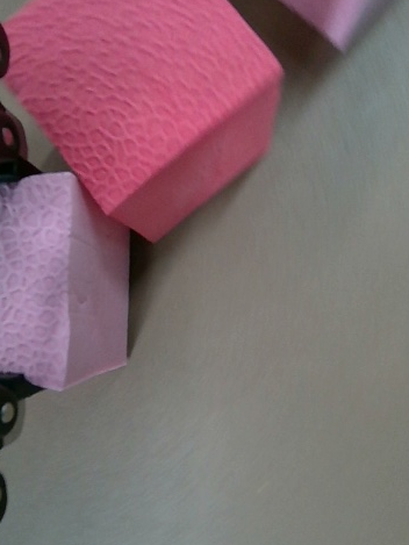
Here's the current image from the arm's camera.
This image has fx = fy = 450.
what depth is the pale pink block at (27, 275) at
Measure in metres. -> 0.128 m
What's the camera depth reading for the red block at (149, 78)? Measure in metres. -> 0.124 m
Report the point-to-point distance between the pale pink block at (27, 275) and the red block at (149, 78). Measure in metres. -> 0.064 m
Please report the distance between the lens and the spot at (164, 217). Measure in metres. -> 0.157 m
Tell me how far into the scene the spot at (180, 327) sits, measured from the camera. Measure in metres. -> 0.182 m
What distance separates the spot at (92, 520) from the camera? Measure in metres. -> 0.181 m
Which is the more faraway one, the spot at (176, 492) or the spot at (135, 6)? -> The spot at (176, 492)
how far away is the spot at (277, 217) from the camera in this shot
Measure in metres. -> 0.180 m
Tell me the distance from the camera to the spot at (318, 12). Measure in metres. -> 0.172 m
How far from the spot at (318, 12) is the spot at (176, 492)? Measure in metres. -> 0.193 m
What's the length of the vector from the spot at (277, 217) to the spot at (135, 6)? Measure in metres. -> 0.087 m
